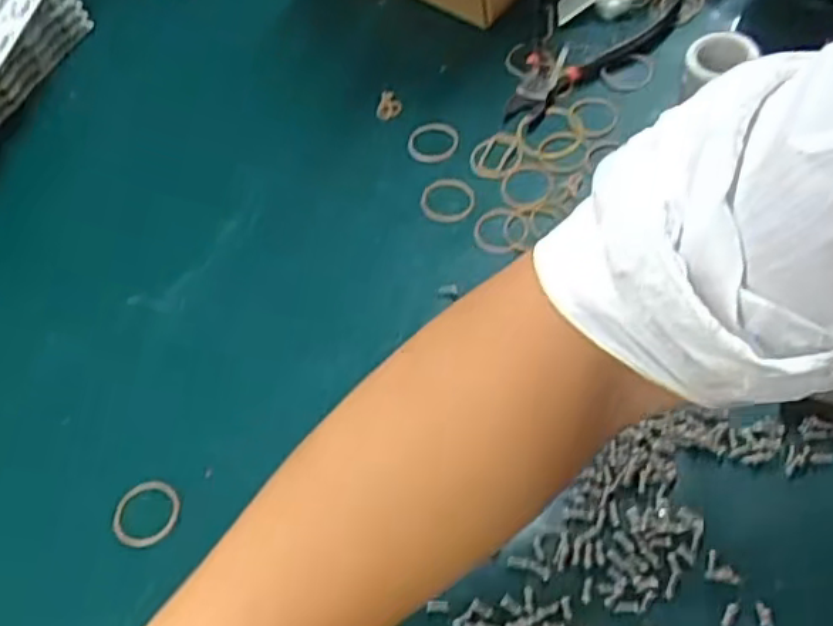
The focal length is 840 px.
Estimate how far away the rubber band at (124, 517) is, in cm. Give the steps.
Endpoints: (112, 515), (180, 515)
Actual size ~ 3.6 cm
Size in the image = 180 - 112 = 68 px
Distance from the camera = focal length * actual size / size in the image = 840 * 3.6 / 68 = 44.5 cm
